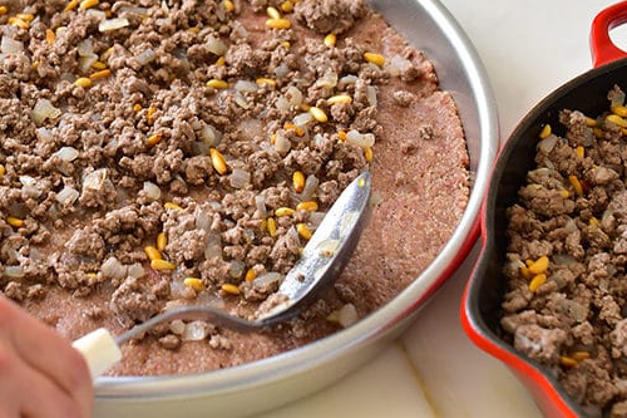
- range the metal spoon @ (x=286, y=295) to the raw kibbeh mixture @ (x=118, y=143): 0.128 m.
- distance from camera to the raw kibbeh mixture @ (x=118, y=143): 0.841 m.
